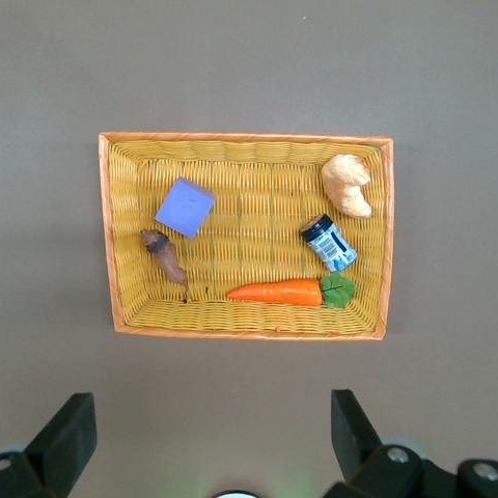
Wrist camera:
In terms of actual size, which is smaller: the yellow wicker tray at [263, 176] or the purple cube at [187, 206]?
a. the yellow wicker tray
b. the purple cube
b.
To get the purple cube at [187, 206] over to the yellow wicker tray at [263, 176], would it have to go right or left in the image?
a. right
b. left
a.
